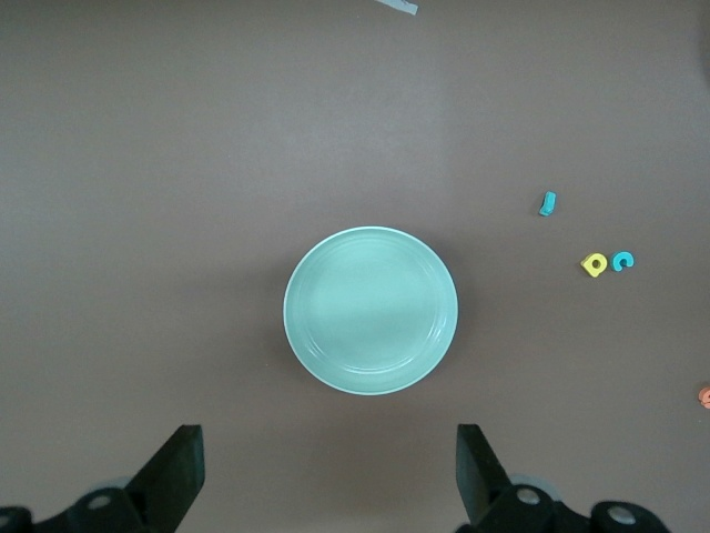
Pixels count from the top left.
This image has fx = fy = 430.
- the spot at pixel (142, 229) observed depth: 48.5cm.
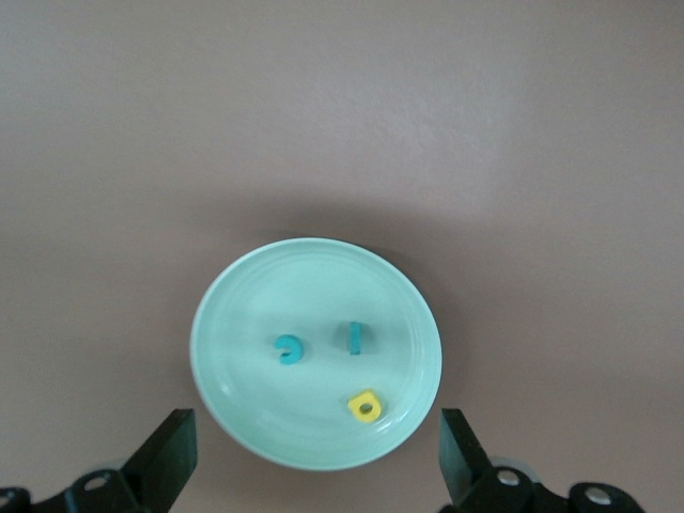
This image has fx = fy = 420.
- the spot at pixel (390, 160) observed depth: 31.1cm.
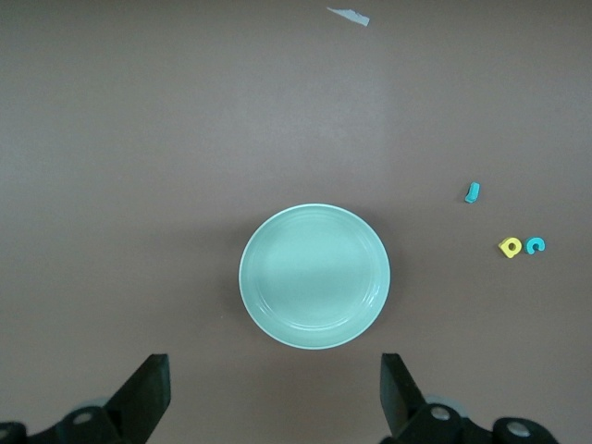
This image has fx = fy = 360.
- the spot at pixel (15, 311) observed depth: 49.5cm.
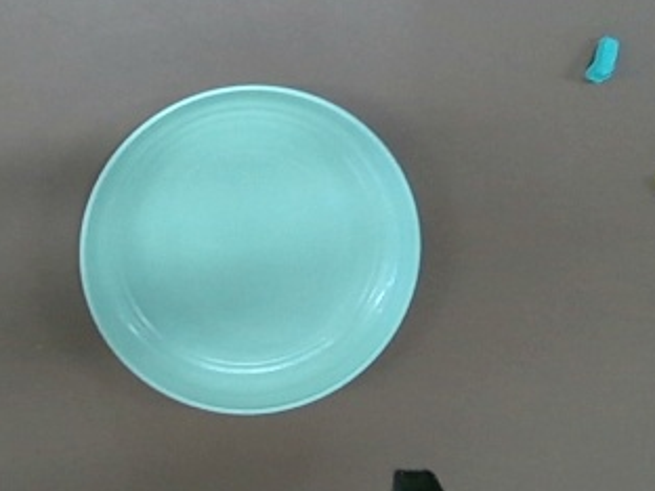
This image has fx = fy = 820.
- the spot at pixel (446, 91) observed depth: 49.3cm.
